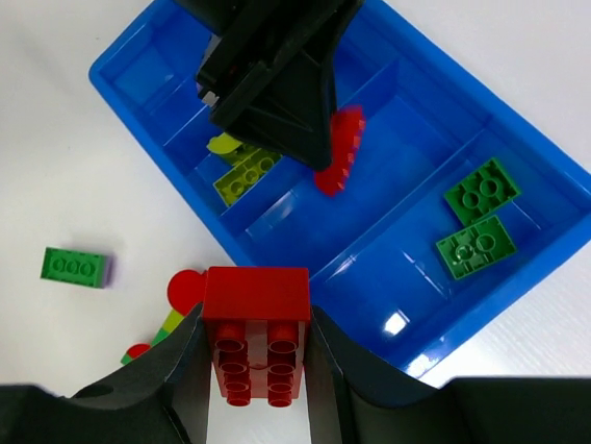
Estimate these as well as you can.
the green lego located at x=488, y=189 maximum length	45 mm
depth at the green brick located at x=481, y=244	301 mm
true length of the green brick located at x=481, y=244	47 mm
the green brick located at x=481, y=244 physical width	30 mm
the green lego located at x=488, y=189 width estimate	31 mm
